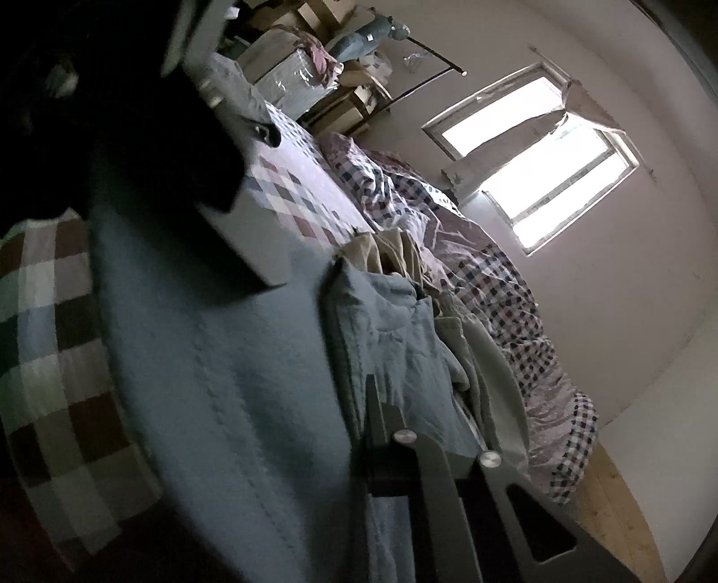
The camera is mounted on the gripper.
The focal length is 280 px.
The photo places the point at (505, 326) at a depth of 86.8 cm.
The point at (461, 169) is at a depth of 114.5 cm.
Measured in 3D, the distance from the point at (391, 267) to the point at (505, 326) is 68.8 cm.
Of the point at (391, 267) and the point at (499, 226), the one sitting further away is the point at (499, 226).
